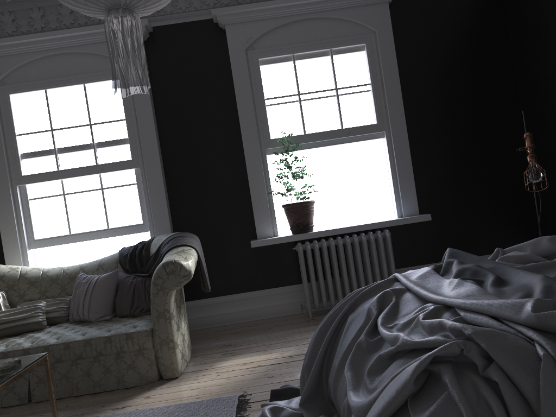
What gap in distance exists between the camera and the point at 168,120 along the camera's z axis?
5.46 meters

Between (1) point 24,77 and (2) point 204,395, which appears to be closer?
(2) point 204,395

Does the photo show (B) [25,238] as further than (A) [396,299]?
Yes

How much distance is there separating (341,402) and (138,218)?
12.2ft

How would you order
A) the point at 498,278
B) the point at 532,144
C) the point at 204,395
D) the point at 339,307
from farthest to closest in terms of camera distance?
the point at 532,144 > the point at 204,395 > the point at 339,307 > the point at 498,278

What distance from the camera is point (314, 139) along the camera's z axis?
540 centimetres

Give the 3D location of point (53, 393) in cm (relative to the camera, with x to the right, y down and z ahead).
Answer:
(-135, 105, 289)

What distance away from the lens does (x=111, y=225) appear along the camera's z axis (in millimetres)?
5421

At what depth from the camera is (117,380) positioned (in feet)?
12.4

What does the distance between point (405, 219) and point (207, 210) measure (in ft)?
7.23

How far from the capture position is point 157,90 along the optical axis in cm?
545

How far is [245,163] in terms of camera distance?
5.49m

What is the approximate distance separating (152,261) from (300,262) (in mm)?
1560

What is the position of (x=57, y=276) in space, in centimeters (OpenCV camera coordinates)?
(-220, 58, 481)

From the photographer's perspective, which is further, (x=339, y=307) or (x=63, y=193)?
(x=63, y=193)

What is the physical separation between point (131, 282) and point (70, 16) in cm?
314

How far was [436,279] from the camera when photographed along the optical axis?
8.52ft

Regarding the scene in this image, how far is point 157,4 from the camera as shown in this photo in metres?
2.32

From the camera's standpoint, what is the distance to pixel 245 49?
5368 millimetres

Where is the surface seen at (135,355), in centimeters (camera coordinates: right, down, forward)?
(-113, 109, 382)

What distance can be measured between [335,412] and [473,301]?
1203mm

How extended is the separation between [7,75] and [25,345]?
3.11 meters

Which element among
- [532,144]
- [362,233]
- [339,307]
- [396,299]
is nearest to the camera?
[396,299]
